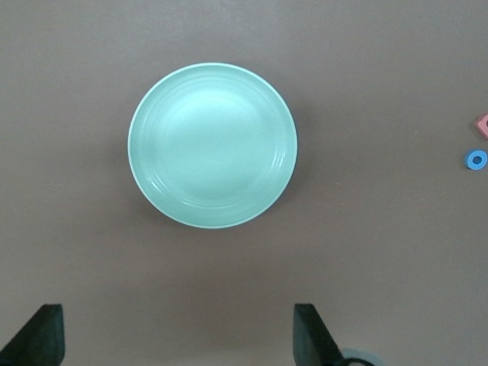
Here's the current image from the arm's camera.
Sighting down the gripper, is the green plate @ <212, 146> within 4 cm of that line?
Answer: No
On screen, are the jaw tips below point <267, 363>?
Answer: No
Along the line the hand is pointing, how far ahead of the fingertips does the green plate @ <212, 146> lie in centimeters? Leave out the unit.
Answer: 31.7
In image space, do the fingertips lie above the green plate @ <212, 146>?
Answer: No
